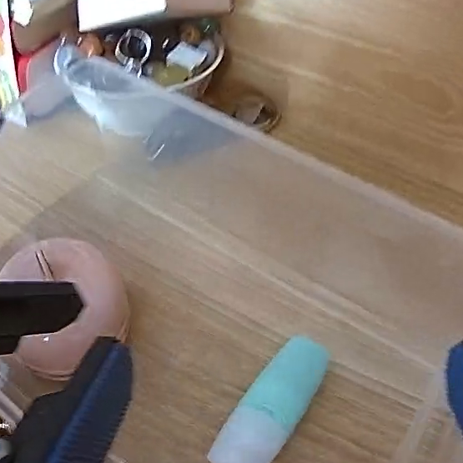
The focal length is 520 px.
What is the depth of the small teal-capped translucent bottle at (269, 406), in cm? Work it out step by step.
Real size ≈ 2.5 cm
Edges: (246, 391), (296, 425)
Size in pixels = sqrt((296 - 246)^2 + (425 - 391)^2) = 60 px
Distance from the camera = focal length * real size / size in pixels = 520 * 2.5 / 60 = 21.7 cm
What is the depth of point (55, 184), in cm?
29.6
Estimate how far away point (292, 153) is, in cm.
22.6
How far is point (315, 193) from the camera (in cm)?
22.9
